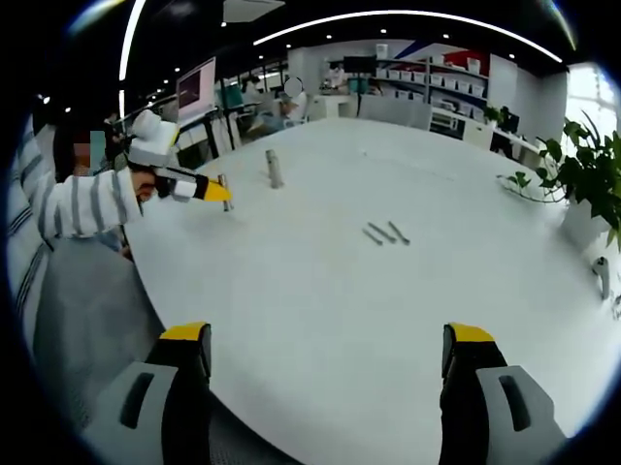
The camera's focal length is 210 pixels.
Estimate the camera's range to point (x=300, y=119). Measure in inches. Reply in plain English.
The picture puts point (x=300, y=119) at a depth of 86.7 inches.
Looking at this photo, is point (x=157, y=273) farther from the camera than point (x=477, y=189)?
nope
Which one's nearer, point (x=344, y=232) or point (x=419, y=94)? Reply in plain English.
Between point (x=344, y=232) and point (x=419, y=94), the one that comes first in depth is point (x=344, y=232).
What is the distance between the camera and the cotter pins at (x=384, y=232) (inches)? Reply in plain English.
As far as I can tell, the cotter pins at (x=384, y=232) are 11.1 inches from the camera.
